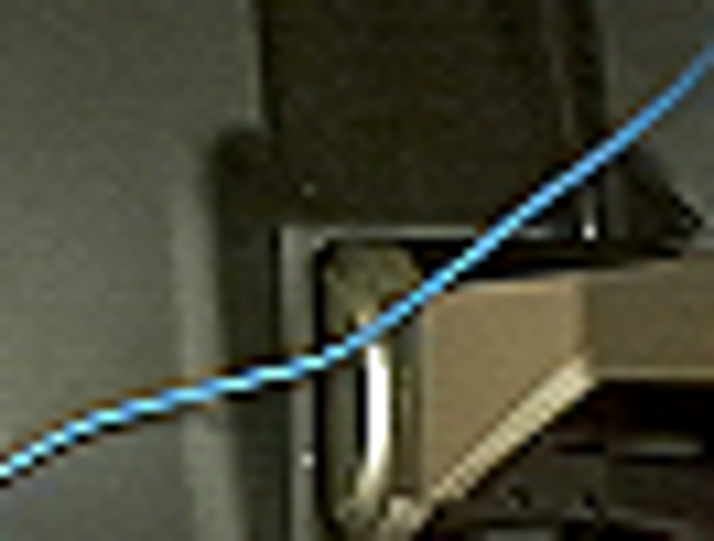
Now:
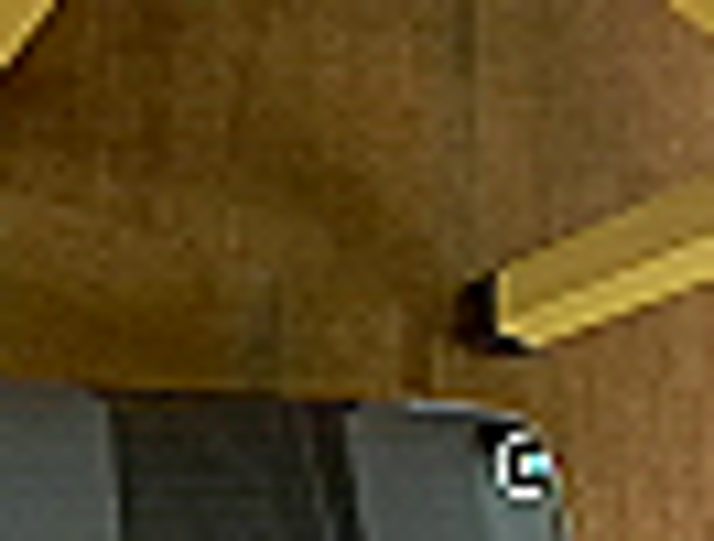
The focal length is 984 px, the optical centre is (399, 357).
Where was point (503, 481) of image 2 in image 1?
out of view
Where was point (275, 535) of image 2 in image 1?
[471, 8]
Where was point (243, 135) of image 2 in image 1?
out of view
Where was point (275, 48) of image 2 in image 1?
out of view
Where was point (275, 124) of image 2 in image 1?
out of view
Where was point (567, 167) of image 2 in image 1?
out of view
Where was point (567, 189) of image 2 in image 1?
out of view
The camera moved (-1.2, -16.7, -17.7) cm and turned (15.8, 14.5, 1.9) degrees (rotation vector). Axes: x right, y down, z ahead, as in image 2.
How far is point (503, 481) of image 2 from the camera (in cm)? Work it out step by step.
Same point in image 1: out of view, so can't triangulate
Depth ~ 82.8 cm
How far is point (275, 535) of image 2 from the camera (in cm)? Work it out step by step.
Same point in image 1: (471, 8)
Lens distortion: small
Corrected for the turn = (471, 8) rotated by (-15.8, -14.5, -1.9) degrees = (215, 293)
Disparity in y = 293 - 535 = -242 px
Pixels from centre = 293 - 357 = -64 px
Depth = (focal length * move down - pixels from centre * move ahead) / disparity = (984 * (-16.7) - (-64) * (-17.7)) / (-242) = (-16432.8 - 1132.8) / (-242) = -17565.6 / (-242) = 72.6 cm
